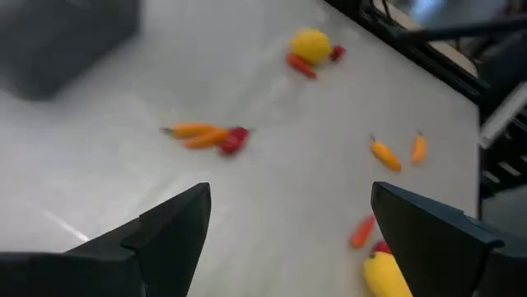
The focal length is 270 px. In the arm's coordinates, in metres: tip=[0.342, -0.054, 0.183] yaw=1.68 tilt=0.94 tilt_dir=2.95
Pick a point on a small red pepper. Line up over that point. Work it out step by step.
Small red pepper: pixel (235, 140)
Spot straight below the gripper: (206, 261)
Gap right in the picture ≈ 0.015 m
Gap up in the picture ≈ 0.127 m
Picture right, in the arm's axes = (cos(yaw), sin(yaw)) = (cos(1.68), sin(1.68)) = (-0.109, 0.994)
Picture up, in the arm's axes = (-sin(yaw), cos(yaw)) = (-0.994, -0.109)
Move = gap right · picture right + gap up · picture up = 0.015 · (-0.109, 0.994) + 0.127 · (-0.994, -0.109) = (-0.128, 0.001) m
New position = tip + move = (0.342, -0.054) + (-0.128, 0.001) = (0.214, -0.053) m
Length of the move = √((-0.128)² + 0.001²) = 0.128 m
Lined up before the move (within 0.02 m)? 0.128 ≥ 0.02, so no
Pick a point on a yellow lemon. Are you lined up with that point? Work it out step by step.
Yellow lemon: pixel (310, 44)
Spot straight below the gripper: (206, 261)
Gap right in the picture ≈ 0.118 m
Gap up in the picture ≈ 0.314 m
Picture right, in the arm's axes = (cos(yaw), sin(yaw)) = (cos(1.68), sin(1.68)) = (-0.109, 0.994)
Picture up, in the arm's axes = (-sin(yaw), cos(yaw)) = (-0.994, -0.109)
Move = gap right · picture right + gap up · picture up = 0.118 · (-0.109, 0.994) + 0.314 · (-0.994, -0.109) = (-0.325, 0.083) m
New position = tip + move = (0.342, -0.054) + (-0.325, 0.083) = (0.017, 0.029) m
Length of the move = √((-0.325)² + 0.083²) = 0.335 m
Lined up (within 0.02 m)? 0.335 ≥ 0.02, so no
